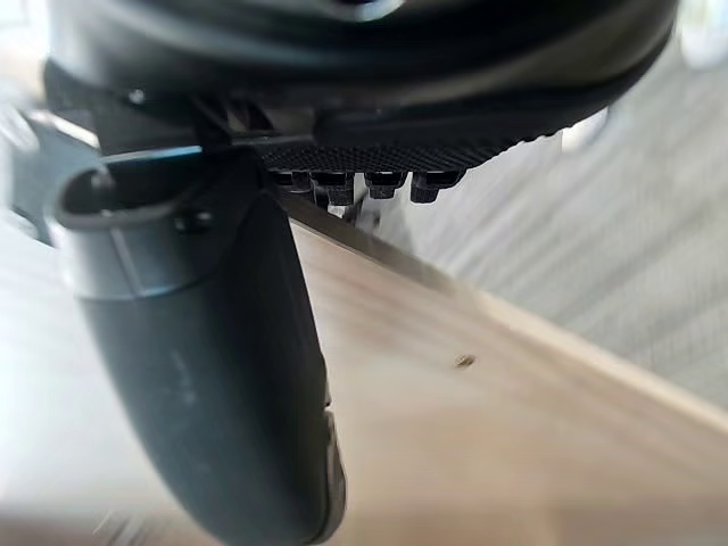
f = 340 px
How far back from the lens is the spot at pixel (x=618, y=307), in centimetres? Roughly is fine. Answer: Approx. 72 centimetres.
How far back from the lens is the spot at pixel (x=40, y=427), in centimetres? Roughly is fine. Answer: Approx. 23 centimetres.
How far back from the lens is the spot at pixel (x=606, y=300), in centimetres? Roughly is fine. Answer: Approx. 75 centimetres.
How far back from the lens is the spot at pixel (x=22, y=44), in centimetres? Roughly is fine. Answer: Approx. 12 centimetres.
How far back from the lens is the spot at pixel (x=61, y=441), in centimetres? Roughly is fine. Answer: Approx. 24 centimetres.
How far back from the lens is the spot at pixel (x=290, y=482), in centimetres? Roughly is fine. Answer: Approx. 7 centimetres.
